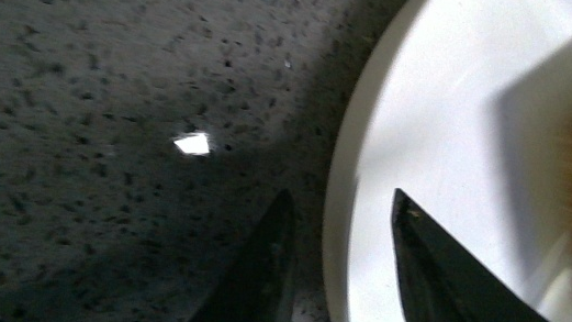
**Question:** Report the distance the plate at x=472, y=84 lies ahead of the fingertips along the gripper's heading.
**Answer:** 4.9 cm

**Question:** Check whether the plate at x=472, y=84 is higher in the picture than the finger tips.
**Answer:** yes

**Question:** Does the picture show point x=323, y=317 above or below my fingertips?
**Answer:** below

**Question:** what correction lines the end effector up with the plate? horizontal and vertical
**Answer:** 4.7 cm right / 0.8 cm up

